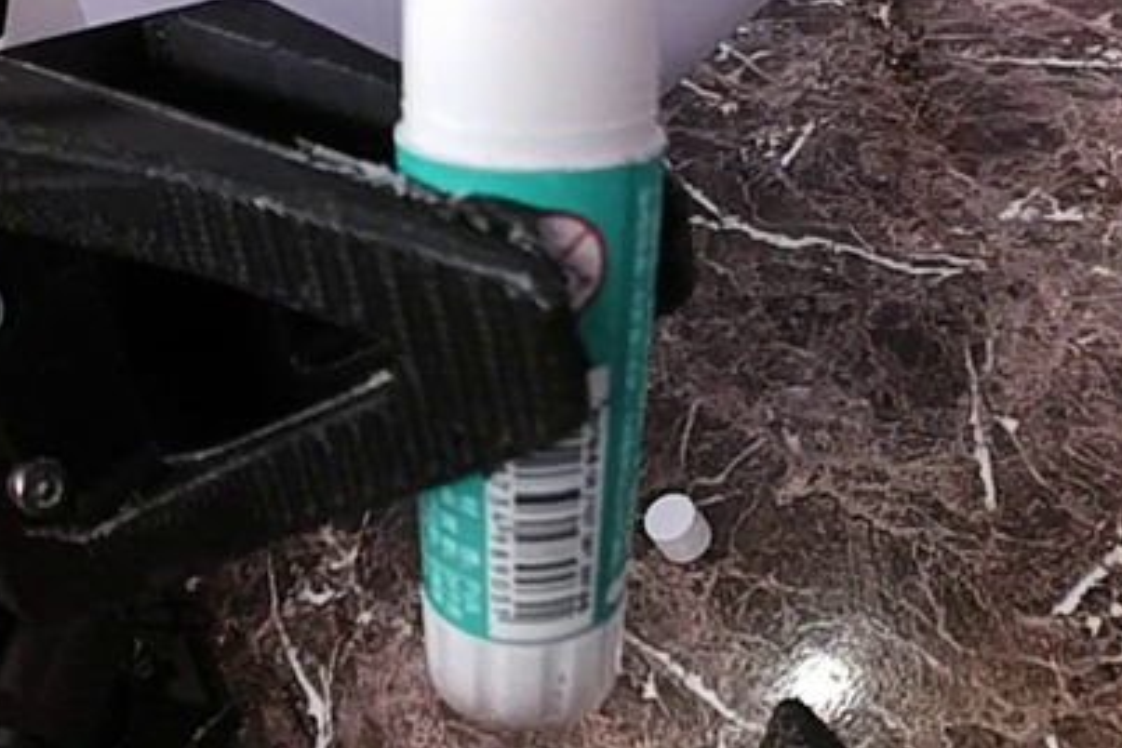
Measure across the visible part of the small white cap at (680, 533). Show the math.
Actual size: about 3.2 cm
Edge pixels: (655, 499), (699, 558)
Size in the image = sqrt((699 - 655)^2 + (558 - 499)^2) = 74 px
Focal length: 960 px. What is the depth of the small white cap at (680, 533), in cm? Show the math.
Distance from the camera = focal length * actual size / size in the image = 960 * 3.2 / 74 = 41.5 cm
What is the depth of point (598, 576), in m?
0.09
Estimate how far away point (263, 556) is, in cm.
52.9
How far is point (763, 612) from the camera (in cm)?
36.6
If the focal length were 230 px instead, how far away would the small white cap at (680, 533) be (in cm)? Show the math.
Distance from the camera = focal length * actual size / size in the image = 230 * 3.2 / 74 = 9.9 cm
